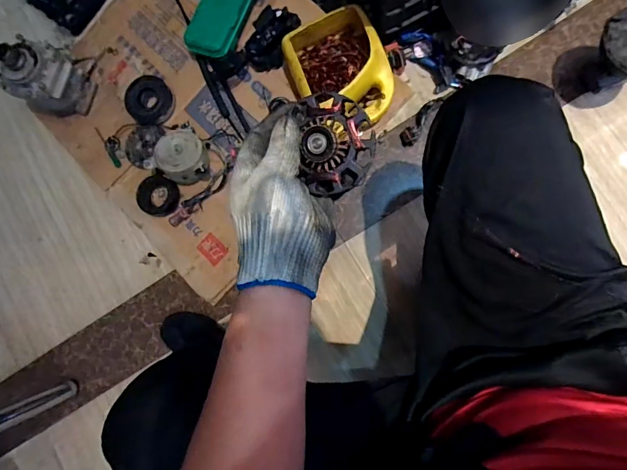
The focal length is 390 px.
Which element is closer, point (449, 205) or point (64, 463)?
point (449, 205)

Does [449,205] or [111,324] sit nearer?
[449,205]

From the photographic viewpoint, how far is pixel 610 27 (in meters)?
0.637

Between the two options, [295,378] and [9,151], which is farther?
[9,151]

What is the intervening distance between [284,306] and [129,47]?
968 millimetres

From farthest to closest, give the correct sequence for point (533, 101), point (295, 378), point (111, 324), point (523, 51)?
point (111, 324)
point (523, 51)
point (533, 101)
point (295, 378)

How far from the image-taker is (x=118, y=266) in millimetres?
902

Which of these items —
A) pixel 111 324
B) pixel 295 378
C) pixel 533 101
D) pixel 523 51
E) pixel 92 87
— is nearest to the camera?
pixel 295 378

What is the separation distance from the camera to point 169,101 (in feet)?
2.978

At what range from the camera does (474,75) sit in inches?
30.30

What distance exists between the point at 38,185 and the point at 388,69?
0.892 m

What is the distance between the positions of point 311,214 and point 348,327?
0.566m

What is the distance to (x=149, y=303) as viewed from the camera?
0.868 meters

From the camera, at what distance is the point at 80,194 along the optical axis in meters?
0.953

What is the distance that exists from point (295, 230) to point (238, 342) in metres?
0.088

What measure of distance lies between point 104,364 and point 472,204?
2.754ft

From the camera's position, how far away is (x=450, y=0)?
0.693 metres

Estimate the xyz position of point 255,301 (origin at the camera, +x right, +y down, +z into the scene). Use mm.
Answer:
(-40, 46, 268)

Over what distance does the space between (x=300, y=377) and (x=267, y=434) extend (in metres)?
0.045

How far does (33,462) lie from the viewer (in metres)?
0.832

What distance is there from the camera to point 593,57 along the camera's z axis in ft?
2.450

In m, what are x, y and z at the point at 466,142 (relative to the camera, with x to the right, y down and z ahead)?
(0.158, -0.095, 0.397)

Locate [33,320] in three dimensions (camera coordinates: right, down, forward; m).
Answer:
(-0.667, 0.203, 0.929)
